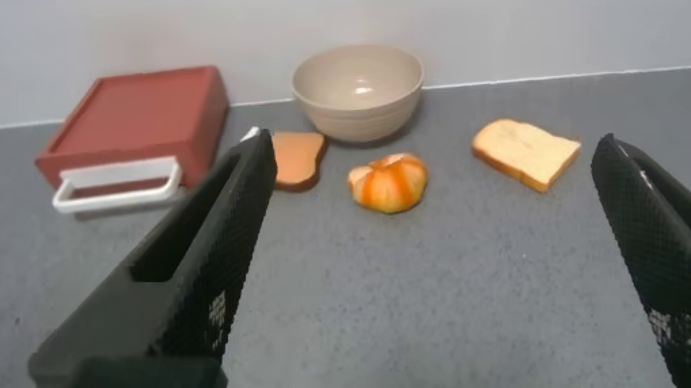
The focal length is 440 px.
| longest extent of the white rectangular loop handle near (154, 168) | 15.9 centimetres. |
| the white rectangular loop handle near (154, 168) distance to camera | 58.8 centimetres. |
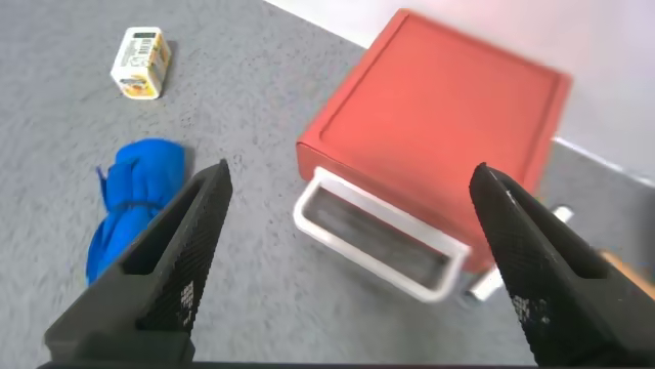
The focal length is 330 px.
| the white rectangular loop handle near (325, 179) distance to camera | 31.0 centimetres. |
